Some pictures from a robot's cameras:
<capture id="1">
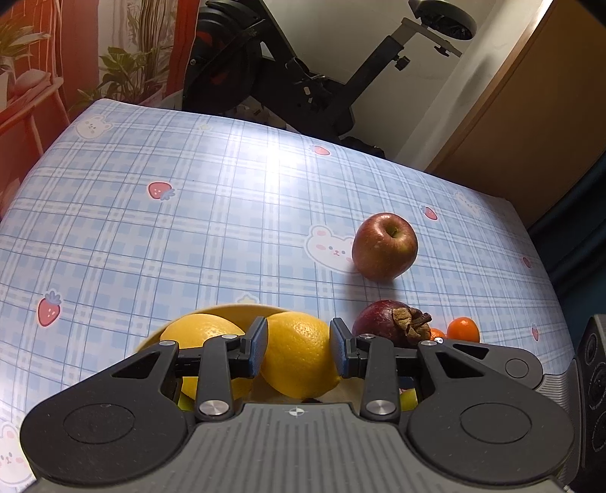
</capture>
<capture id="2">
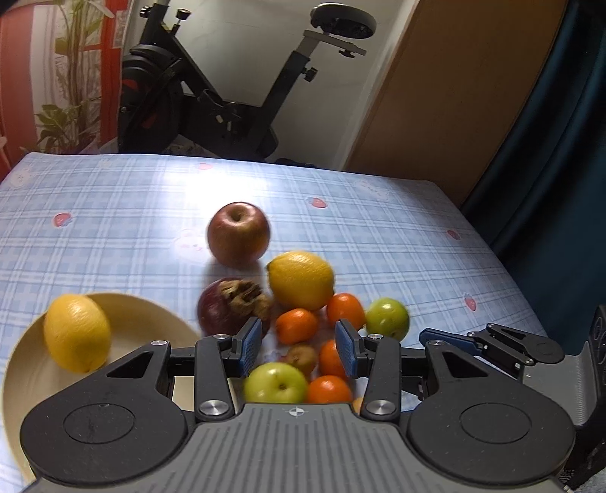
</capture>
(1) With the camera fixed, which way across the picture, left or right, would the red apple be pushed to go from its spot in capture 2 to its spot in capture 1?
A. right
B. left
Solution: A.
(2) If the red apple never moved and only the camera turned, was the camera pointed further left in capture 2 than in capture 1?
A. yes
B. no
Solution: B.
